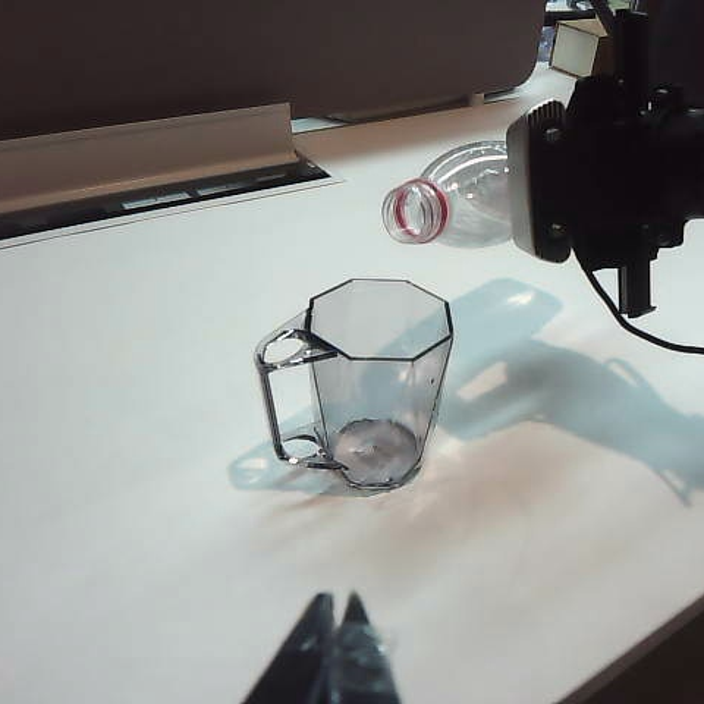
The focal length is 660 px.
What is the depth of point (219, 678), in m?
0.301
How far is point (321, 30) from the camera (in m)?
0.768
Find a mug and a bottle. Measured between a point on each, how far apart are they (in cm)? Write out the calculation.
Mug: pixel (376, 336), depth ≈ 38.3 cm
Bottle: pixel (456, 206), depth ≈ 37.3 cm
Offset across the image ≈ 8.6 cm
Depth offset = 38.3 − 37.3 = 1.0 cm
Distance = √(offset across the image² + depth offset²) = √(8.6² + 1.0²) = 8.7 cm
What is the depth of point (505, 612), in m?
0.334
